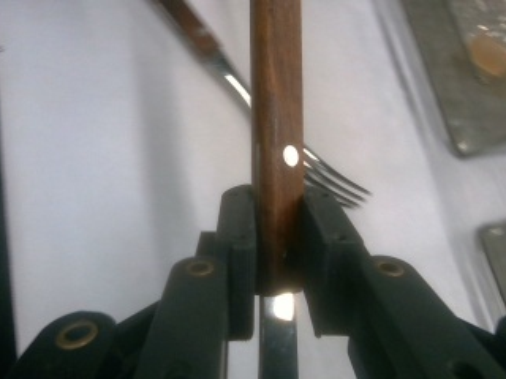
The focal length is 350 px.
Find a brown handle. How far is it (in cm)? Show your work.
Location: (280, 149)
Edge pixels: (254, 147), (303, 146)
Apparent span = sqrt((303 - 254)**2 + (147 - 146)**2) = 49 px
True span ~ 1.2 cm
Distance from the camera = focal length * true span / apparent span = 350 * 1.2 / 49 = 8.6 cm
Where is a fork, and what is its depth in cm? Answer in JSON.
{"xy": [324, 177], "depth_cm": 18.4}
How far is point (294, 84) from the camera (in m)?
0.09
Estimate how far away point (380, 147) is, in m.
0.20
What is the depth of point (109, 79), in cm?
15.7
